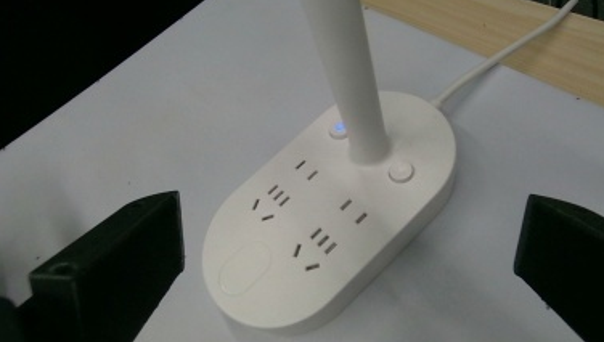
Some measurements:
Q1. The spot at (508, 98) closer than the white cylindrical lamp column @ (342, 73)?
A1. no

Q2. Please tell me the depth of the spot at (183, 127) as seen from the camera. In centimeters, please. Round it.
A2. 33

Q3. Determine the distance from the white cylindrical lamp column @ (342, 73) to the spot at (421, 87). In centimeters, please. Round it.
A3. 14

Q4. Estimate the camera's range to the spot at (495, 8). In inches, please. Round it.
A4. 12

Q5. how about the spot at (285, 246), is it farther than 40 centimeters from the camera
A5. no

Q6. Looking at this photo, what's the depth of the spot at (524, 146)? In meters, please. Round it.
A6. 0.22

